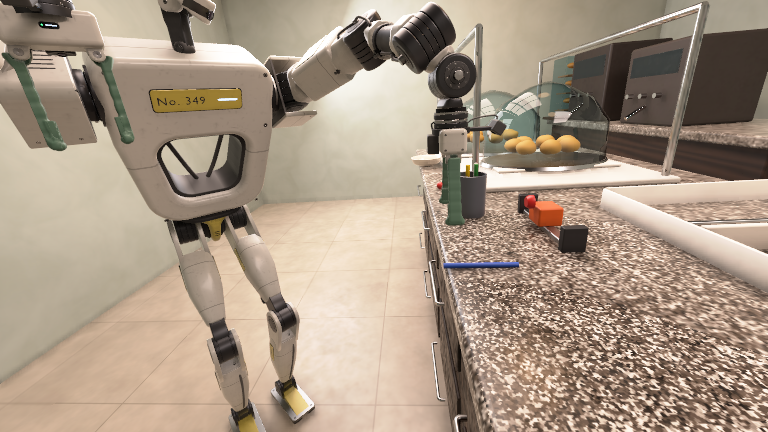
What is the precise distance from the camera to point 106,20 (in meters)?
2.284

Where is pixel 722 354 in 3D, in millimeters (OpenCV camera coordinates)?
(442, 181, 400)

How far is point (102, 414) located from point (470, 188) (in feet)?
6.194

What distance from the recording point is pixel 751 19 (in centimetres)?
263.7

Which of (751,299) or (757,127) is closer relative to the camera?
(751,299)

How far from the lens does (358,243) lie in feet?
9.789

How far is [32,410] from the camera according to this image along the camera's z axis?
56.61 inches

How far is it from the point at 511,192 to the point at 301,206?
358.7 cm

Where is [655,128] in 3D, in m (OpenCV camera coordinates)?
(1.875, -0.604, 2.111)

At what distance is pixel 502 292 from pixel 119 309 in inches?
107.18

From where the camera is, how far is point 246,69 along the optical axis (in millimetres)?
827

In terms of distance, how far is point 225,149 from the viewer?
12.154ft

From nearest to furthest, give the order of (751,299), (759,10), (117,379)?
(751,299) → (117,379) → (759,10)

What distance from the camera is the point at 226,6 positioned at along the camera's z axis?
12.365ft

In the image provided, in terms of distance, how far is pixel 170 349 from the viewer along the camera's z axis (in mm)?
1762

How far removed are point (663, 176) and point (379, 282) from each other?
169.6 centimetres

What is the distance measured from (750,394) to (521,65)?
4.201 meters

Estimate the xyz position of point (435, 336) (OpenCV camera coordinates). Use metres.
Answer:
(0.287, 0.672, 1.706)

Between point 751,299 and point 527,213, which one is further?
point 527,213

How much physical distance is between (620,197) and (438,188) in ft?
2.002

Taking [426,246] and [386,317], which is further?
[426,246]

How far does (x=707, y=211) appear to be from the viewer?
0.854 m

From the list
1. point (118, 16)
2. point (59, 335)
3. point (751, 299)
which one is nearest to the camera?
point (751, 299)
